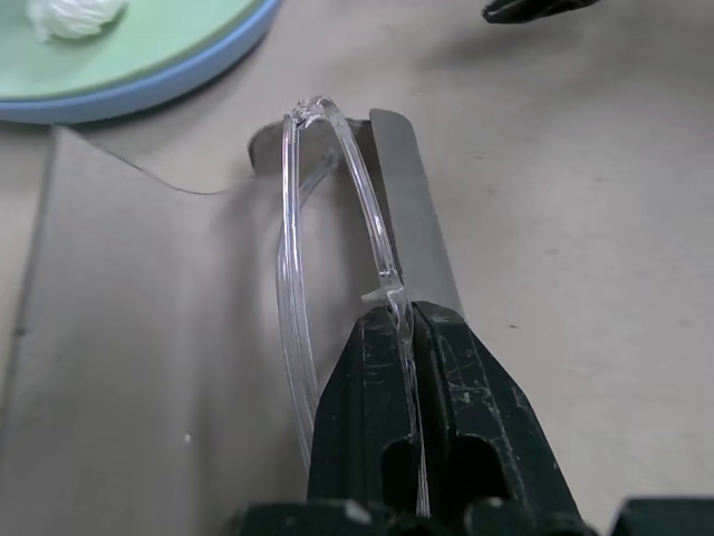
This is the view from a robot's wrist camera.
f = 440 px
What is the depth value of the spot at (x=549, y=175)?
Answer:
175 millimetres.
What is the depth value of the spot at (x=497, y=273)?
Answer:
158 millimetres.
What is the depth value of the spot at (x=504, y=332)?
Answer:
149 millimetres.
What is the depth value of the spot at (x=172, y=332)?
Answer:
135 millimetres.
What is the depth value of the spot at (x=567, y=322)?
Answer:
150 millimetres.
